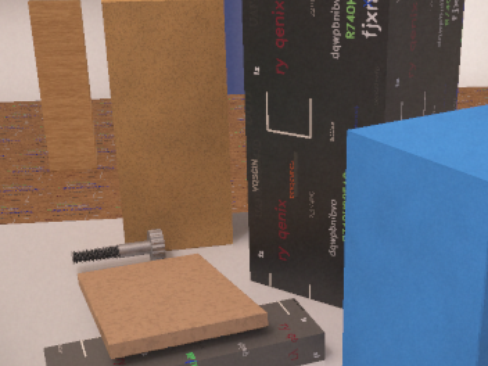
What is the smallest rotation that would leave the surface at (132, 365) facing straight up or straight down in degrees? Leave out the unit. 0
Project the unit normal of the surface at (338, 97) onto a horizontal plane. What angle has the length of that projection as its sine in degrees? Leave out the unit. 90
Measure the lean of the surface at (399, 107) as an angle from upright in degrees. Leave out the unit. 0
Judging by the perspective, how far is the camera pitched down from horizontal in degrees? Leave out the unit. 19
